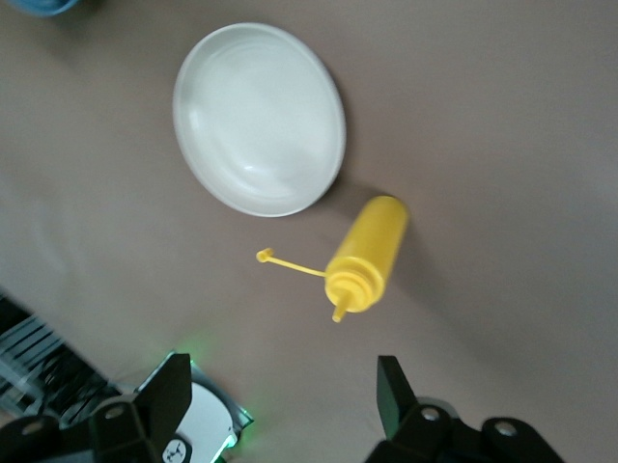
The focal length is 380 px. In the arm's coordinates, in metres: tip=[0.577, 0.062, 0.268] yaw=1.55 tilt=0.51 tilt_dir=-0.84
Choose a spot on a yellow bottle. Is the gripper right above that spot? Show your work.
Yellow bottle: pixel (366, 257)
Going straight down, the gripper lands at: (395, 183)
Offset right in the image ≈ 0.000 m
Offset up in the image ≈ -0.022 m
Image right, in the arm's axes = (cos(yaw), sin(yaw)) = (cos(1.55), sin(1.55)) = (0.021, 1.000)
Image up, in the arm's axes = (-sin(yaw), cos(yaw)) = (-1.000, 0.021)
Move = offset right · image right + offset up · image up = 0.000 · (0.021, 1.000) + (-0.022) · (-1.000, 0.021) = (0.022, 0.000) m
New position = tip + move = (0.577, 0.062) + (0.022, 0.000) = (0.599, 0.062) m
Length of the move = √(0.022² + 0.000²) = 0.022 m
Lined up (within 0.02 m)? 0.022 ≥ 0.02, so no
